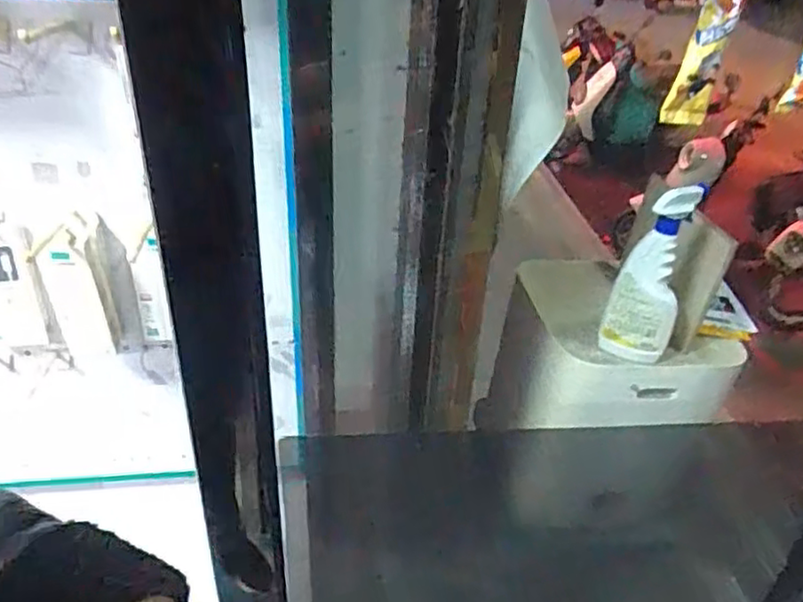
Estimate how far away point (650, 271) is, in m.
0.913
